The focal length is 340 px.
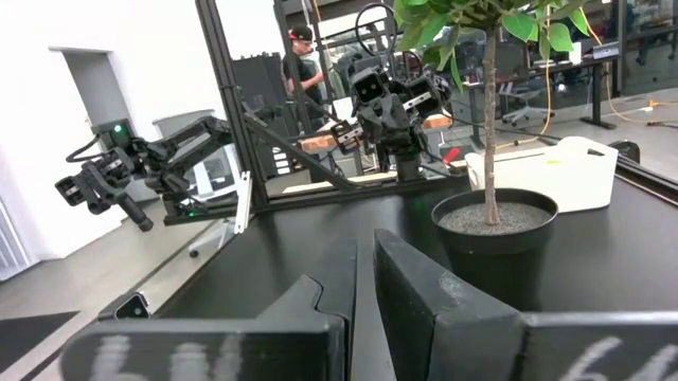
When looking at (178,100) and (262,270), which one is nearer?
(262,270)

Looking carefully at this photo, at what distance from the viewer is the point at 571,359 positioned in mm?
37

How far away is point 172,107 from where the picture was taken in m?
4.151

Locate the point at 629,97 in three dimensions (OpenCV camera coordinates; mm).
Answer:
(3699, -1152, 4316)

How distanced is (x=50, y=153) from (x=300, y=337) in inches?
176.91

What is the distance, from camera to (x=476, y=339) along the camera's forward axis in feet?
0.149

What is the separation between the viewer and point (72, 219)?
3.607m

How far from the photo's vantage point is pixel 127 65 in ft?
13.076

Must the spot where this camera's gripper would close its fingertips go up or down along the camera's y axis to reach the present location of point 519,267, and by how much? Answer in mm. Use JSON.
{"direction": "down", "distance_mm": 56}

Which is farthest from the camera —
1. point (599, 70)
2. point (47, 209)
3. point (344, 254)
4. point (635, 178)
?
point (599, 70)

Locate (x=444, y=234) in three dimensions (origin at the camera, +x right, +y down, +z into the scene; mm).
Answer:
(107, 45, 341)

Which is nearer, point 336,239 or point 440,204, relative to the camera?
point 440,204

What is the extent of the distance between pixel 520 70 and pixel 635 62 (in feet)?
4.718

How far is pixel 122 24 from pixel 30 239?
2.492 metres

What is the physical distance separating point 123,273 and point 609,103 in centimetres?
568.2

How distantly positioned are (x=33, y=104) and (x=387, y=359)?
14.301ft

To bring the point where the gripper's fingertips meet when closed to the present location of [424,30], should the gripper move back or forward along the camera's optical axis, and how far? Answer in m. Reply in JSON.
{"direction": "forward", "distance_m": 0.177}

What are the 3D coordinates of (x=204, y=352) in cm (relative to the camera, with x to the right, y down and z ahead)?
(-1.4, 1.7, 3.6)

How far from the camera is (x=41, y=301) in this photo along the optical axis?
2.629m

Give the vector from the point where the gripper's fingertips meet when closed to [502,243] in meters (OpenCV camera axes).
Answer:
(0.135, 0.029, 0.193)

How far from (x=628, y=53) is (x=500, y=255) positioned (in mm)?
5287

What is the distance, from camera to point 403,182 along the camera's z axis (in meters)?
0.770

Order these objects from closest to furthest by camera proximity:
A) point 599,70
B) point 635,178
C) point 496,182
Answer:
point 496,182 < point 635,178 < point 599,70

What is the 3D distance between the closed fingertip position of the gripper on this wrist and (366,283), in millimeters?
355

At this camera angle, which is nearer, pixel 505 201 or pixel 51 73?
pixel 505 201

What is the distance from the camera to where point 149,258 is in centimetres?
299.1

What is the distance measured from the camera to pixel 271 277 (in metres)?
0.519
